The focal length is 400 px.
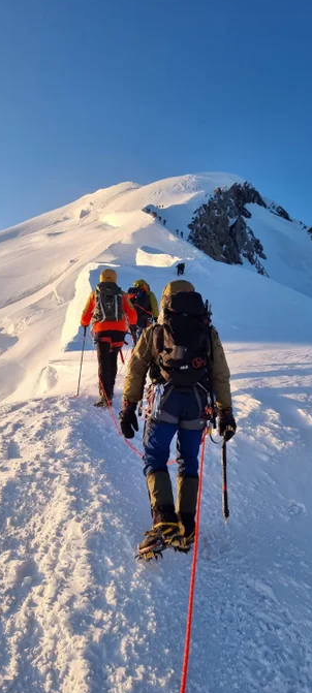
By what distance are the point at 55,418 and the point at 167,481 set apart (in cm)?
284

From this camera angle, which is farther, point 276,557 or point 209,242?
point 209,242

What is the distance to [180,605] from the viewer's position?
280 centimetres

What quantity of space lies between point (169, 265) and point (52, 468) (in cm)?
1838

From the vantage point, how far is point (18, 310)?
23.7m

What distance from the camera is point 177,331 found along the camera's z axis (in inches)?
125

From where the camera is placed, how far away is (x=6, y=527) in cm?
347

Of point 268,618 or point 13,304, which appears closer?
point 268,618

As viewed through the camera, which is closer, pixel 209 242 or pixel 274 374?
pixel 274 374

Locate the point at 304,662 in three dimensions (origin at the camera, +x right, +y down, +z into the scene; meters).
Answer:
(0.93, 1.97, 2.54)

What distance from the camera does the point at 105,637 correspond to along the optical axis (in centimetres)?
249

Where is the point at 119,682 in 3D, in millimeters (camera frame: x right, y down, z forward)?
(-203, 1861, 2265)

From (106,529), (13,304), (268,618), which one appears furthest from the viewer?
(13,304)

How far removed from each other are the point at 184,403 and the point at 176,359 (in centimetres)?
37

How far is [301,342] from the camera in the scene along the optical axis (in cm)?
1340

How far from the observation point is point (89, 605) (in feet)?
8.87

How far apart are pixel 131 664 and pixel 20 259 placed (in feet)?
139

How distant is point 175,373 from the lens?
324 cm

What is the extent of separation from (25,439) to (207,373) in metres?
2.82

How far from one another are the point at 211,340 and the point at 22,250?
49.5 metres

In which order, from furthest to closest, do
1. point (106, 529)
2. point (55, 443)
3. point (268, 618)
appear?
point (55, 443) → point (106, 529) → point (268, 618)

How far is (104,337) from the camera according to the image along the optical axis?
262 inches

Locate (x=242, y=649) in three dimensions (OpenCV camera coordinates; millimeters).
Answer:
(548, 1921, 2586)
